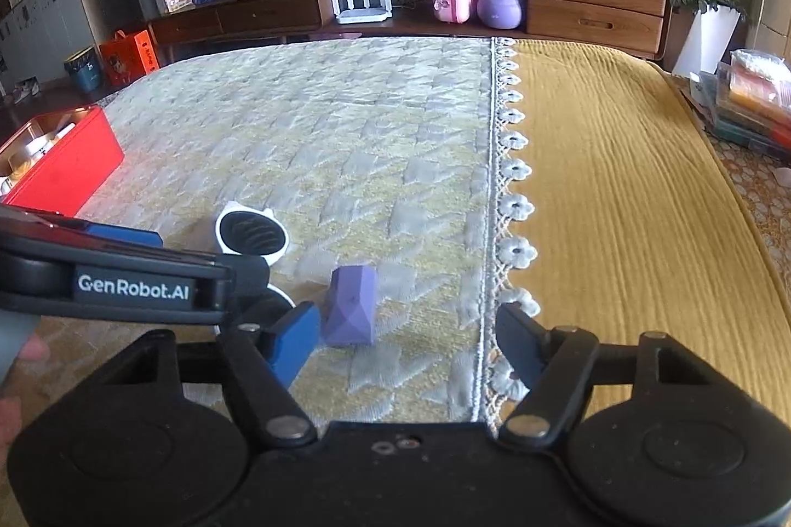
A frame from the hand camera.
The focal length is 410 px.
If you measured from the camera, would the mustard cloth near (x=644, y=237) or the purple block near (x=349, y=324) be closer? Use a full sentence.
Between the mustard cloth near (x=644, y=237) and the purple block near (x=349, y=324), the lens is nearest to the purple block.
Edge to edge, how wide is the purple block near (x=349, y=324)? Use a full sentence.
For the purple block near (x=349, y=324), the width is 0.021 meters.
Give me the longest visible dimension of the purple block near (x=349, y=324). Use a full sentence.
At its longest, the purple block near (x=349, y=324) measures roughly 0.036 meters.
